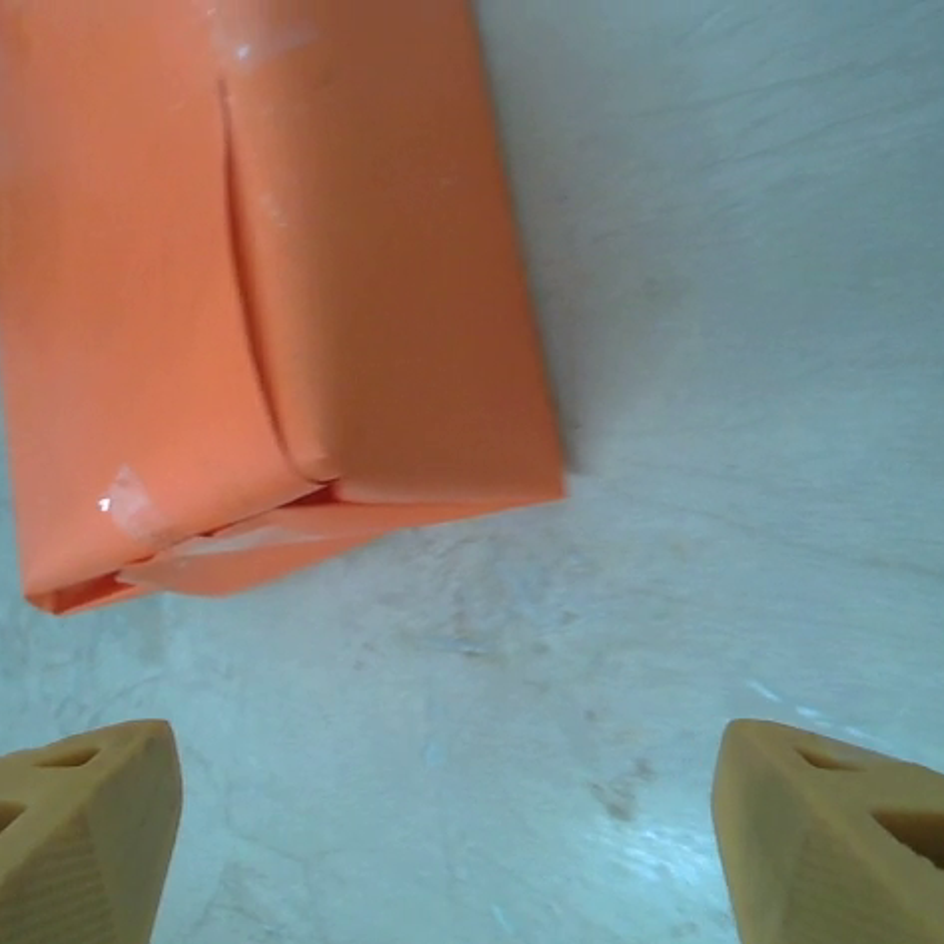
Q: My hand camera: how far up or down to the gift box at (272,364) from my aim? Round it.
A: 3 centimetres up.
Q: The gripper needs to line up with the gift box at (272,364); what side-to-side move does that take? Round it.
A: 3 centimetres to the left.
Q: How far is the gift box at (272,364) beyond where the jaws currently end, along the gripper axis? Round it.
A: 6 centimetres.
